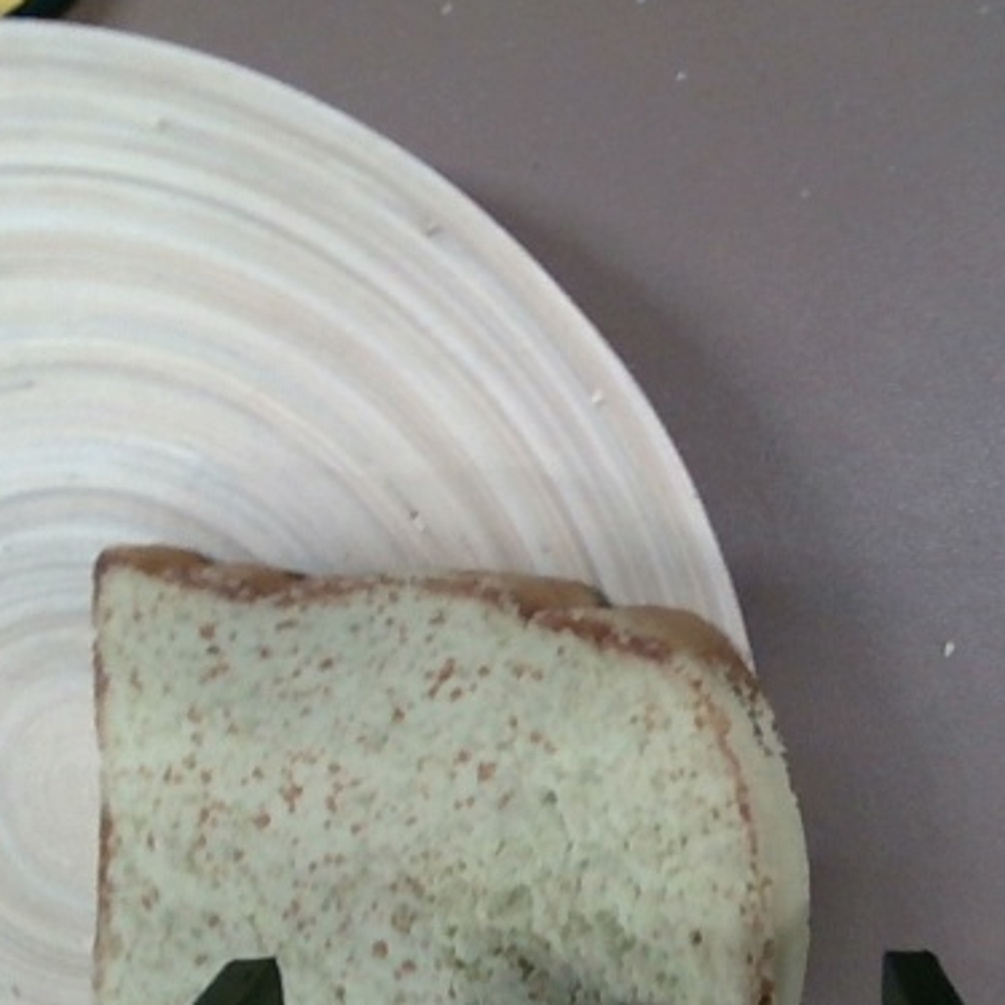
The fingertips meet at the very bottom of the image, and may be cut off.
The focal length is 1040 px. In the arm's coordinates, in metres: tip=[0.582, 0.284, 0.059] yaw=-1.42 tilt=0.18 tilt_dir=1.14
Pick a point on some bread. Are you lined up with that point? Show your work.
Bread: pixel (432, 834)
Going straight down, the gripper lands at: (593, 959)
Error right in the image ≈ -0.030 m
Error up in the image ≈ 0.018 m
Image right, in the arm's axes = (cos(yaw), sin(yaw)) = (cos(-1.42), sin(-1.42)) = (0.150, -0.989)
Image up, in the arm's axes = (-sin(yaw), cos(yaw)) = (0.989, 0.150)
Move = error right * image right + error up * image up = -0.030 * (0.150, -0.989) + 0.018 * (0.989, 0.150) = (0.013, 0.032) m
Goal = tip + move = (0.582, 0.284) + (0.013, 0.032) = (0.595, 0.316) m
Distance to move = sqrt(0.013^2 + 0.032^2) = 0.035 m
Lined up (within 0.02 m)? 0.035 >= 0.02, so no
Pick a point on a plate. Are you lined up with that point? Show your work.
Plate: pixel (108, 325)
Going straight down, the gripper lands at: (593, 959)
Error right in the image ≈ -0.108 m
Error up in the image ≈ 0.117 m
Image right, in the arm's axes = (cos(yaw), sin(yaw)) = (cos(-1.42), sin(-1.42)) = (0.150, -0.989)
Image up, in the arm's axes = (-sin(yaw), cos(yaw)) = (0.989, 0.150)
Move = error right * image right + error up * image up = -0.108 * (0.150, -0.989) + 0.117 * (0.989, 0.150) = (0.100, 0.124) m
Goal = tip + move = (0.582, 0.284) + (0.100, 0.124) = (0.682, 0.408) m
Distance to move = sqrt(0.100^2 + 0.124^2) = 0.159 m
Lined up (within 0.02 m)? 0.159 >= 0.02, so no
